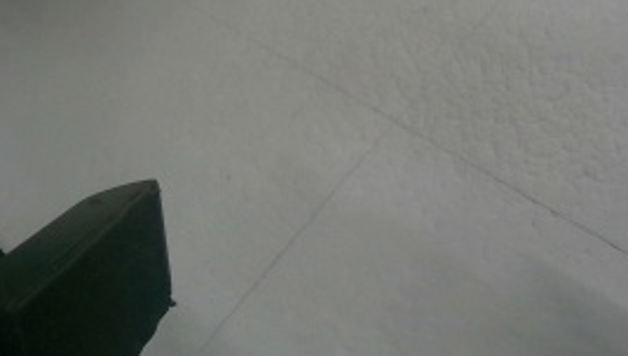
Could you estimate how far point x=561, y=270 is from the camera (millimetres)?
129 millimetres or so.
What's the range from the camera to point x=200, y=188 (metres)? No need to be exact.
Its depth is about 0.17 metres.
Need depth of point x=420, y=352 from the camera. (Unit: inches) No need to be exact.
Approximately 5 inches.
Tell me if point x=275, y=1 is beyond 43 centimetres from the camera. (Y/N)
N
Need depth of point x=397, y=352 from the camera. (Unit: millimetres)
Around 132 millimetres.
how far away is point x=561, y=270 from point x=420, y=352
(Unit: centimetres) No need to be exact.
They're about 4 centimetres apart.
